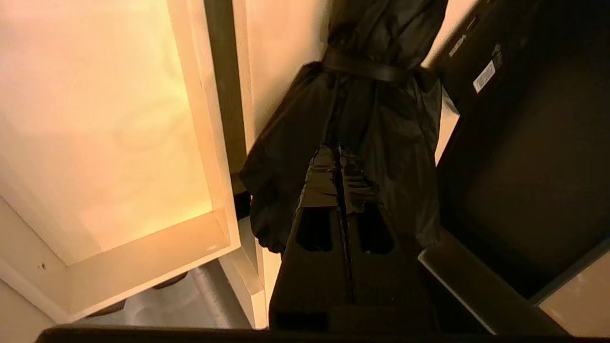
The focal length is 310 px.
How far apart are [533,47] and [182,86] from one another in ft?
1.68

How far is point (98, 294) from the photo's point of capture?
337mm

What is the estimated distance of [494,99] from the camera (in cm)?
54.2

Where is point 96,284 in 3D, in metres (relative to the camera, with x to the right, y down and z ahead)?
(-0.238, 0.125, 0.342)

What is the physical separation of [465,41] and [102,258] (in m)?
0.49

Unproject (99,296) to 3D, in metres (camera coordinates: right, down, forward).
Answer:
(-0.229, 0.136, 0.336)

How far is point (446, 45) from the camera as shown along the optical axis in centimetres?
35.7

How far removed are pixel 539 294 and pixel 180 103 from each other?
2.301 ft

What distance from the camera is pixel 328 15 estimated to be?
239mm

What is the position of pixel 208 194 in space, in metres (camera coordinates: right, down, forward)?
(-0.126, 0.027, 0.394)

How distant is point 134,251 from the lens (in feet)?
1.22

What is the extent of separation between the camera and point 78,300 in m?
0.33

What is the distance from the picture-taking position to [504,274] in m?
0.63

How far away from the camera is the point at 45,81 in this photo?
0.764 feet

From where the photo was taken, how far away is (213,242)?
397 mm
